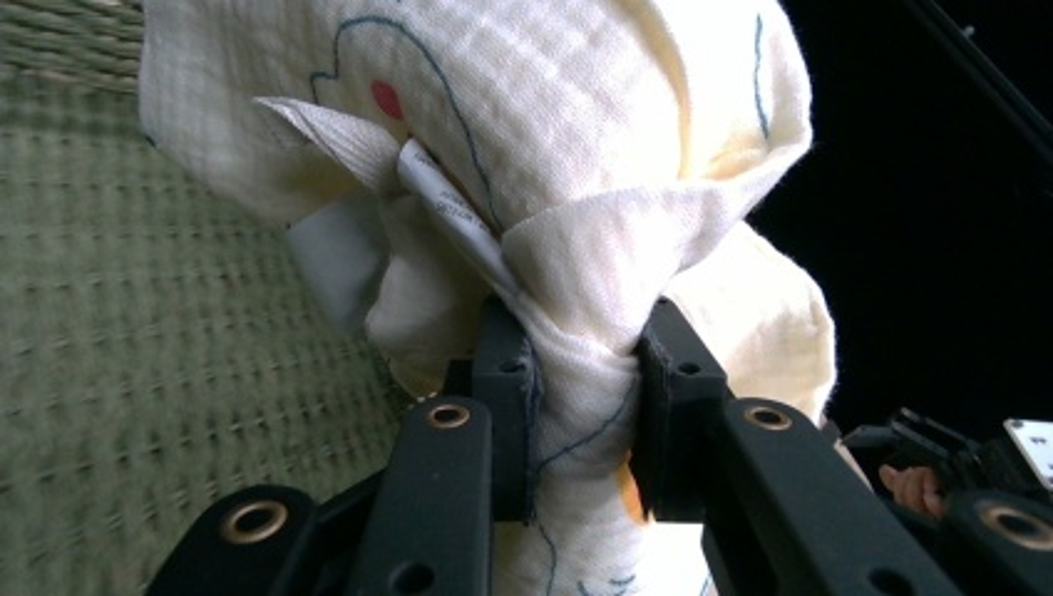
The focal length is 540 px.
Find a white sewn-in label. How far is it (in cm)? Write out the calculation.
Position in the image: (423, 177)
Endpoints: (403, 152), (516, 291)
Size in the image = √((516 − 403)² + (291 − 152)²) = 179 px
Real size ≈ 3.0 cm
Distance from the camera = focal length × real size ÷ size in the image = 540 × 3.0 ÷ 179 = 9.1 cm
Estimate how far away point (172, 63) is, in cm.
10.1
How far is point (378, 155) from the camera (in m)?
0.094
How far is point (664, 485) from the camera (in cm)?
7.6
